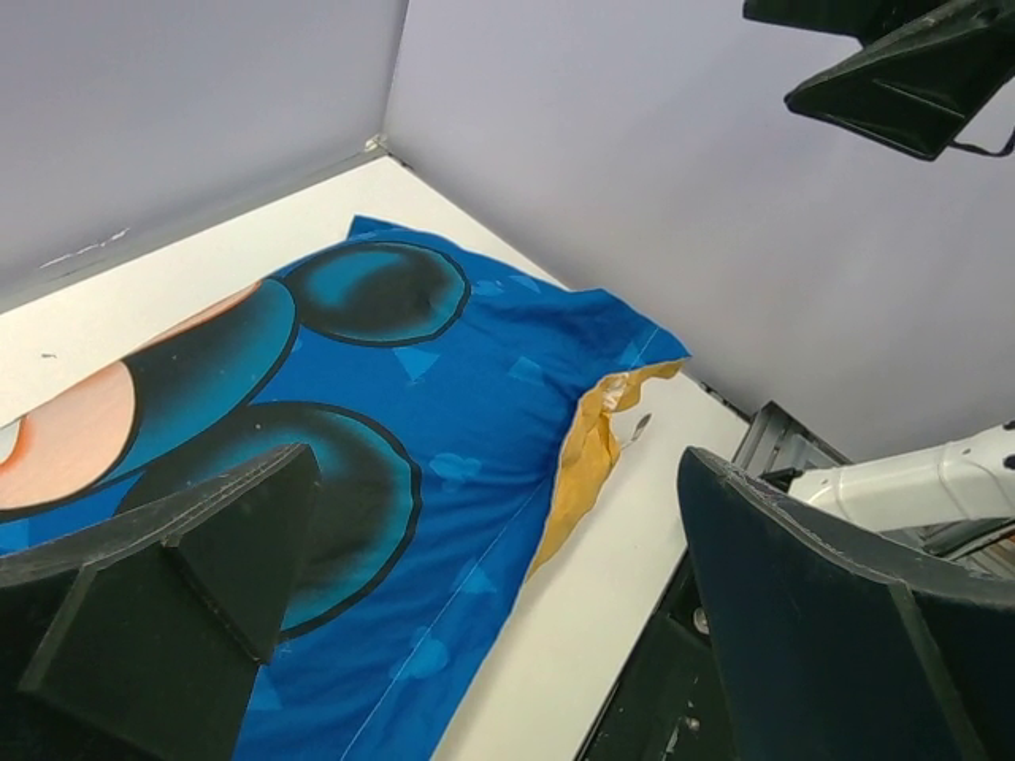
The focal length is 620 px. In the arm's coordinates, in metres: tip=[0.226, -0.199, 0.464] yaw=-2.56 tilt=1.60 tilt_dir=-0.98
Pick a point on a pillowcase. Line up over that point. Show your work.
Pillowcase: pixel (460, 397)
Going straight down, the gripper lands at: (354, 707)
Gap right in the picture: about 0.036 m
Gap up in the picture: about 0.202 m
Picture right, in the arm's axes = (cos(yaw), sin(yaw)) = (cos(-2.56), sin(-2.56)) = (-0.836, -0.549)
Picture up, in the arm's axes = (-sin(yaw), cos(yaw)) = (0.549, -0.836)
Move = gap right * picture right + gap up * picture up = 0.036 * (-0.836, -0.549) + 0.202 * (0.549, -0.836) = (0.081, -0.189) m
New position = tip + move = (0.226, -0.199) + (0.081, -0.189) = (0.307, -0.388) m
Distance to move = sqrt(0.081^2 + (-0.189)^2) = 0.206 m
Already lined up (within 0.02 m)? 0.206 >= 0.02, so no
